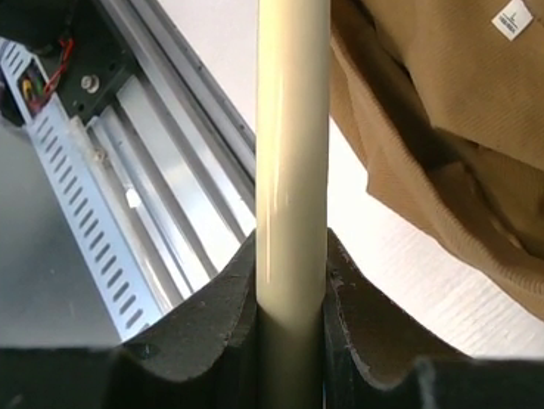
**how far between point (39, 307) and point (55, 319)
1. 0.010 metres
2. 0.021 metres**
2.

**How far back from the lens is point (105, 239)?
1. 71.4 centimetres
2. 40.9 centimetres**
2.

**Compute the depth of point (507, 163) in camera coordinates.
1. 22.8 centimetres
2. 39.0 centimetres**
1.

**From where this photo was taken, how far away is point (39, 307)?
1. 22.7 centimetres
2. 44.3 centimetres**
2.

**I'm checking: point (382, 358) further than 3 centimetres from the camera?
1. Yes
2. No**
1.

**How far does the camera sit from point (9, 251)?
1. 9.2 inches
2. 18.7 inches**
2.

